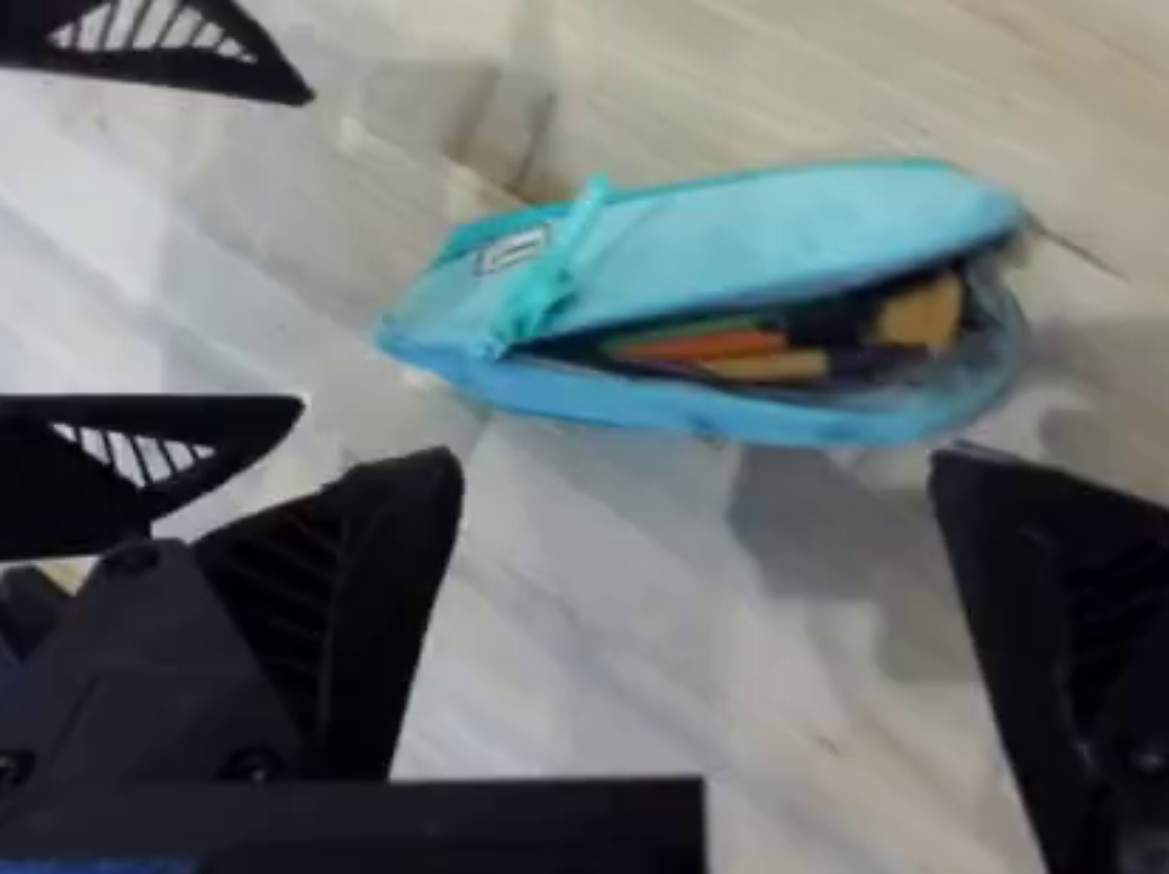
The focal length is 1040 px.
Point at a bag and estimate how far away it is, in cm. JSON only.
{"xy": [836, 258], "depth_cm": 31.9}
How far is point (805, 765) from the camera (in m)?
0.411
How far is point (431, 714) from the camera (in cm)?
46.0
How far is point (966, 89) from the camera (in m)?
0.389
